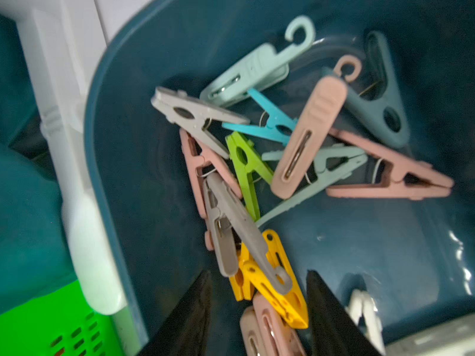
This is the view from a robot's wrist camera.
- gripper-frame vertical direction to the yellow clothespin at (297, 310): down
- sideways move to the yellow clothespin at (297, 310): 0.02 m to the right
